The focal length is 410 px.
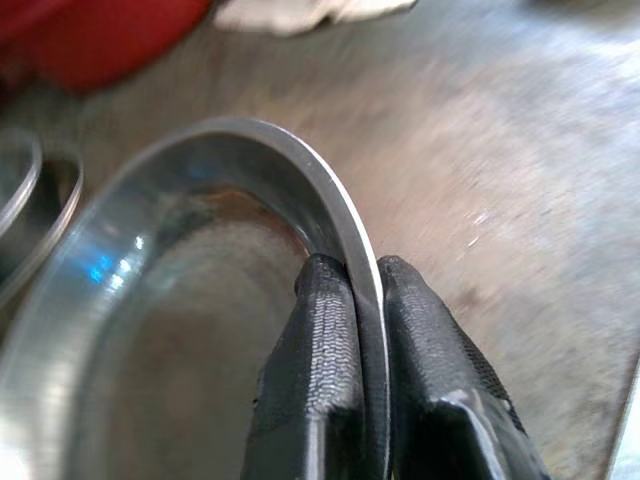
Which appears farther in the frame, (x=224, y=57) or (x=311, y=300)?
(x=224, y=57)

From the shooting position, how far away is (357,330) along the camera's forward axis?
7.2 centimetres

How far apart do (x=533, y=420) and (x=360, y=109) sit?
0.184 meters

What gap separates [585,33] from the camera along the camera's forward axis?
0.208m

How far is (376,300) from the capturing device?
7.6 cm

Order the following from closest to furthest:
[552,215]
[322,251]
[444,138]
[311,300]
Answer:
[311,300], [322,251], [552,215], [444,138]

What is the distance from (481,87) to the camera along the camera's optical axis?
0.214 meters

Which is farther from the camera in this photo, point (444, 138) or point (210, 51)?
point (210, 51)

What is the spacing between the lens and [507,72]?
0.699 ft

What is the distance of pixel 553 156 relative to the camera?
0.559 ft

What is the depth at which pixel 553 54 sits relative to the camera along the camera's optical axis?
208 mm

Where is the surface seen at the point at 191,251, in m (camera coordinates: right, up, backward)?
(-0.057, -0.007, -0.177)

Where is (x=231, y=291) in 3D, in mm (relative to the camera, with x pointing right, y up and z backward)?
(-35, -22, -155)

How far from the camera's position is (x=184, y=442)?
0.143 m

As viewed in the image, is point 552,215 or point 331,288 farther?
point 552,215

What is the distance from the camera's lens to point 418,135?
0.210 meters

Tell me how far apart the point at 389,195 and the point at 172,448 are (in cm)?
13.7

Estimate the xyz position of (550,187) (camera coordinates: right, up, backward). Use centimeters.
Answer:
(9.1, 1.9, -16.2)

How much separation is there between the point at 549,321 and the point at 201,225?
0.137m

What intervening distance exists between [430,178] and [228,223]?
3.71 inches

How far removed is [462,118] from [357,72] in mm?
93

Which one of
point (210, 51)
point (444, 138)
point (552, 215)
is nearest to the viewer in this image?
point (552, 215)

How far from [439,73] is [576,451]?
19.7cm
